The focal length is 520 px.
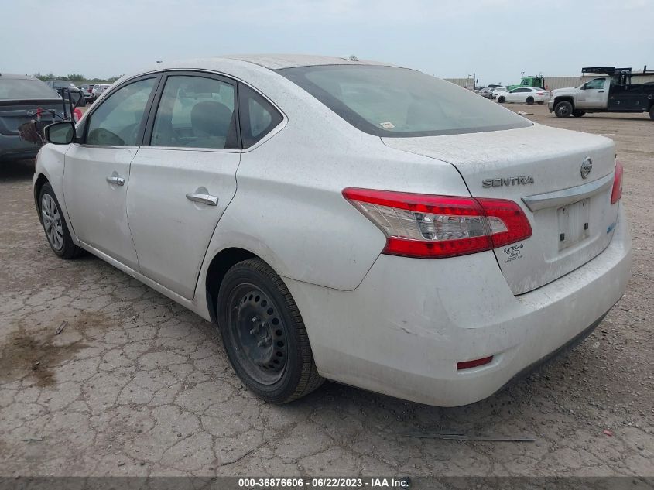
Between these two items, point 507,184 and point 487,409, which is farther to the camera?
point 487,409

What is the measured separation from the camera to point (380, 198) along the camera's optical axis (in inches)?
74.3

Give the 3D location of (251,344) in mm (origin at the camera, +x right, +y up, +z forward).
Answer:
(-381, -497, 2631)

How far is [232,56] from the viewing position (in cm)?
297

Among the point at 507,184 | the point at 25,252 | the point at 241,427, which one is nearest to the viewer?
the point at 507,184

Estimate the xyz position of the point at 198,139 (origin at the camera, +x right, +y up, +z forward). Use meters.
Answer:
(-0.69, 0.57, 2.83)

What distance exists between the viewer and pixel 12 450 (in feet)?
7.49

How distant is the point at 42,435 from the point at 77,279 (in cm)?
206

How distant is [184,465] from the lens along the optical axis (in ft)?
7.15

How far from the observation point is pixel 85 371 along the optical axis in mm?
2887

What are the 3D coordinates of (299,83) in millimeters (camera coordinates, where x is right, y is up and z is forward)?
(-127, 761, 2465)

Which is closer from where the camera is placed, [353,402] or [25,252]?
[353,402]

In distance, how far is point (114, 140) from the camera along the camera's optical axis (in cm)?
355

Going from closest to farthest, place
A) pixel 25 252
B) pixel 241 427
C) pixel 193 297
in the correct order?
1. pixel 241 427
2. pixel 193 297
3. pixel 25 252

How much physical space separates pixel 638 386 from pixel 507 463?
3.26 feet

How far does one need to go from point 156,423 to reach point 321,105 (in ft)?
5.39

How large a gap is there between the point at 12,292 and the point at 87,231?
777 mm

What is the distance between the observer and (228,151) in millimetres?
2588

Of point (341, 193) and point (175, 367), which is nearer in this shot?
point (341, 193)

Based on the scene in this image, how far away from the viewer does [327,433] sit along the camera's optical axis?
7.79 feet

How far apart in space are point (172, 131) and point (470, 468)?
235 cm

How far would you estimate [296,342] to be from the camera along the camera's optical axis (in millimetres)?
2254

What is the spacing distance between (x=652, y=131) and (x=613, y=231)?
16.9 meters
